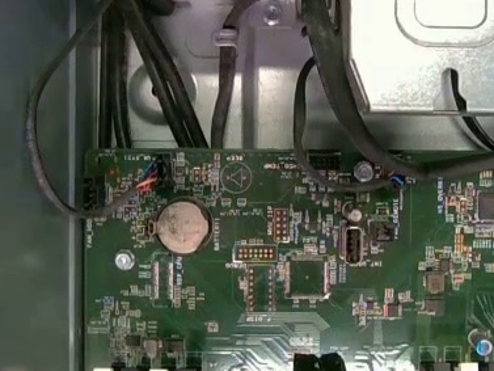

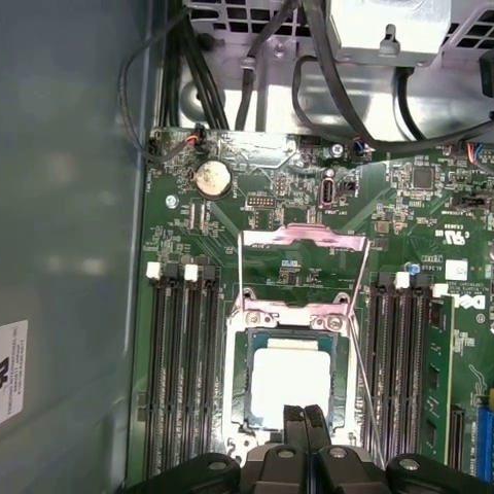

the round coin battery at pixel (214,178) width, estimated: 2.0 cm
